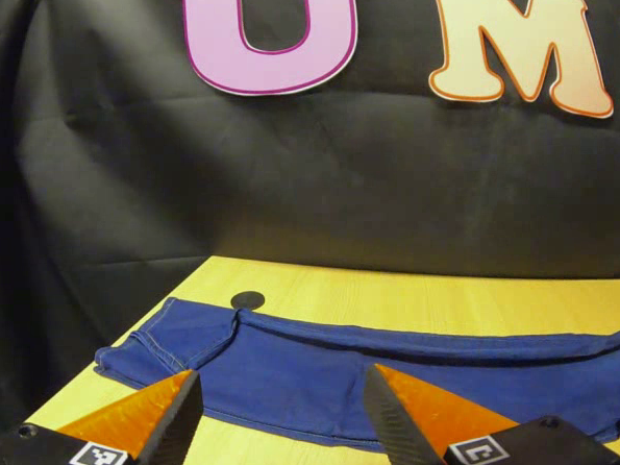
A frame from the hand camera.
| the spot at (x=358, y=456) distance to camera (mm) | 245 |
| camera range to the spot at (x=197, y=362) (mm) | 357 |
| farther from lens, the spot at (x=266, y=237) or the spot at (x=390, y=323) | spot at (x=266, y=237) |
| the spot at (x=430, y=357) z distance from camera (mm) | 349 |
